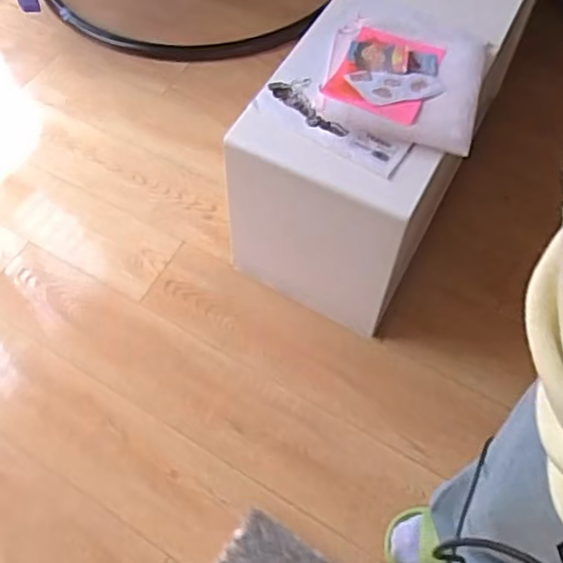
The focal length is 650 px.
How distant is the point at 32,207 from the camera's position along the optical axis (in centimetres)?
148.0

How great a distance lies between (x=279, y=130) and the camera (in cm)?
102.5

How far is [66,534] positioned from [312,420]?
17.87 inches

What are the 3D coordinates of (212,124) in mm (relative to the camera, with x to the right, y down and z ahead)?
(-169, -383, 1553)

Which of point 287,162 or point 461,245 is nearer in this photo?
point 287,162

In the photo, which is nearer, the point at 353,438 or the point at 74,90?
the point at 353,438

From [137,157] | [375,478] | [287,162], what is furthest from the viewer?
[137,157]

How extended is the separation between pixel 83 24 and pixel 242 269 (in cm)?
90.6

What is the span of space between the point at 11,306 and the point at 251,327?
0.483 metres

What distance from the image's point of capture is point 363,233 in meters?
1.257

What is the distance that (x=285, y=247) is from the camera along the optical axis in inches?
50.12

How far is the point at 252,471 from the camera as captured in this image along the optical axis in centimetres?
118.4

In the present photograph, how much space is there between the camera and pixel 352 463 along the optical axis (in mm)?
1209

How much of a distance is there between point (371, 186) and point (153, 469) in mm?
609

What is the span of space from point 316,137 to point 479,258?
51.7 cm

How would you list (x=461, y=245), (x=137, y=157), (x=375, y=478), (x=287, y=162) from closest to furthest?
(x=287, y=162)
(x=375, y=478)
(x=461, y=245)
(x=137, y=157)

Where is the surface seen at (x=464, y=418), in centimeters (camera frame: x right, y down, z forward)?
(31.9, 23.3, 124.7)

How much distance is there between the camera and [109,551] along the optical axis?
111.6 cm

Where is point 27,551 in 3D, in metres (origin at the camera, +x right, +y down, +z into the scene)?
(-0.408, 0.425, 1.094)

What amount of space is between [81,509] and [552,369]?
988 mm

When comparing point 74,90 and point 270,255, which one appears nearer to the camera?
point 270,255

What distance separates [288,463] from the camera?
1.200 m

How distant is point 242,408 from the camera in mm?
1236
